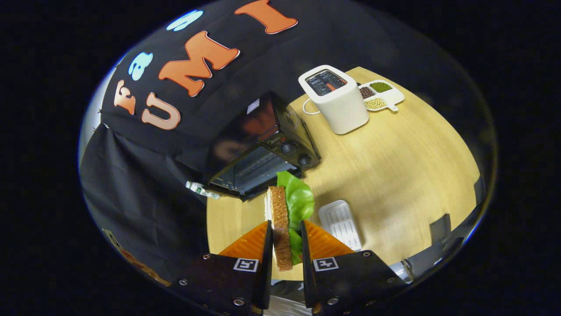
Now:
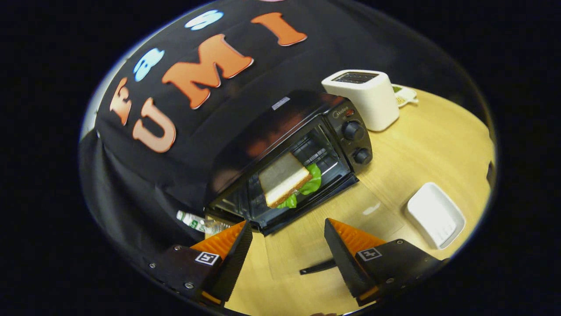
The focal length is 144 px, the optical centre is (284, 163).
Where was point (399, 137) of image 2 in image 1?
[356, 144]
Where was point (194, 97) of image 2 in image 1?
[191, 87]
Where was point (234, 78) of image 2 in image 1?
[224, 69]
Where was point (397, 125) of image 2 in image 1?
[360, 130]
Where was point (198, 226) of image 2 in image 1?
[201, 192]
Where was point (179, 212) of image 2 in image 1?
[188, 182]
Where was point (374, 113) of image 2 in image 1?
[336, 120]
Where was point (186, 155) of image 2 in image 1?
[191, 131]
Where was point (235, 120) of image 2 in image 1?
[229, 103]
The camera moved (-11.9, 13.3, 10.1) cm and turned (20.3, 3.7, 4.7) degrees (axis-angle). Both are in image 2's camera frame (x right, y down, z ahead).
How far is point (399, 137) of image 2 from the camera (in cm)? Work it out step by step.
Same point in image 1: (356, 144)
Lens distortion: too large to triangulate
Estimated depth: about 28.1 cm
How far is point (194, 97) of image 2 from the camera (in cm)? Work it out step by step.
Same point in image 1: (191, 87)
Lens distortion: too large to triangulate
Estimated depth: about 47.2 cm
